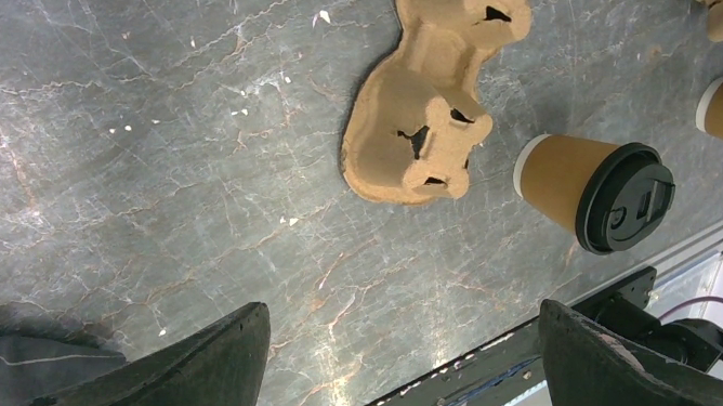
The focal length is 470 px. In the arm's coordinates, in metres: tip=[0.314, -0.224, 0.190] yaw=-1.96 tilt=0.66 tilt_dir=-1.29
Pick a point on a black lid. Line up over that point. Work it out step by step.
Black lid: at (625, 205)
Going straight down, the gripper lands at: (249, 164)
Offset right in the picture ≈ 0.235 m
Offset up in the picture ≈ -0.044 m
Picture right, in the arm's axes = (cos(yaw), sin(yaw)) = (cos(-1.96), sin(-1.96)) = (-0.379, -0.925)
Picture up, in the arm's axes = (-sin(yaw), cos(yaw)) = (0.925, -0.379)
Move = offset right · picture right + offset up · picture up = 0.235 · (-0.379, -0.925) + (-0.044) · (0.925, -0.379) = (-0.130, -0.201) m
New position = tip + move = (0.314, -0.224) + (-0.130, -0.201) = (0.184, -0.425) m
Distance to move = √((-0.130)² + (-0.201)²) = 0.239 m
Lined up before moving (within 0.02 m)? 0.239 ≥ 0.02, so no
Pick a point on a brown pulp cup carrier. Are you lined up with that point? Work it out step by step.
Brown pulp cup carrier: at (421, 121)
Going straight down, the gripper lands at: (249, 164)
Offset right in the picture ≈ 0.096 m
Offset up in the picture ≈ 0.021 m
Picture right, in the arm's axes = (cos(yaw), sin(yaw)) = (cos(-1.96), sin(-1.96)) = (-0.379, -0.925)
Picture up, in the arm's axes = (-sin(yaw), cos(yaw)) = (0.925, -0.379)
Move = offset right · picture right + offset up · picture up = 0.096 · (-0.379, -0.925) + 0.021 · (0.925, -0.379) = (-0.017, -0.097) m
New position = tip + move = (0.314, -0.224) + (-0.017, -0.097) = (0.297, -0.321) m
Distance to move = √((-0.017)² + (-0.097)²) = 0.098 m
Lined up (within 0.02 m)? 0.098 ≥ 0.02, so no
